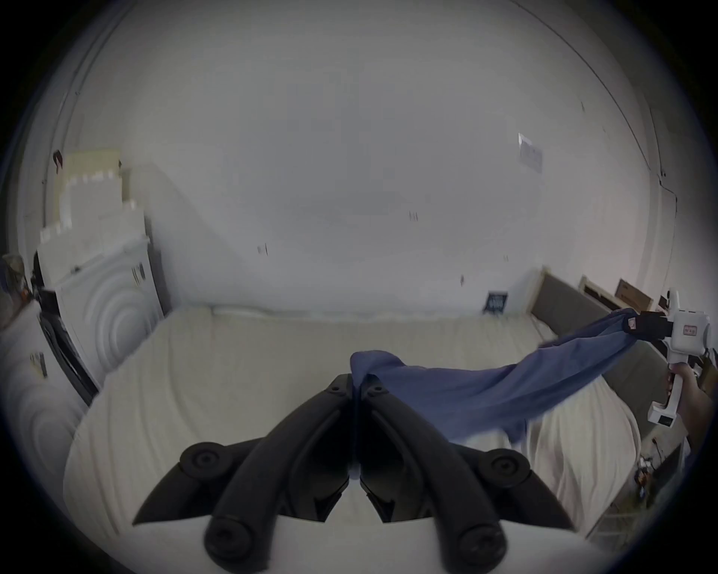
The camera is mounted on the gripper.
[INFO] the point at (394,224) distance from lens (inches): 34
[INFO] the point at (333,245) distance from lens (inches): 35
[INFO] the point at (338,318) distance from lens (inches): 34
[INFO] the point at (378,400) distance from lens (inches): 3
[INFO] the point at (174,283) distance from lens (inches): 33
[INFO] the point at (285,172) distance from lens (inches): 29
[INFO] the point at (290,113) depth value (inches): 25
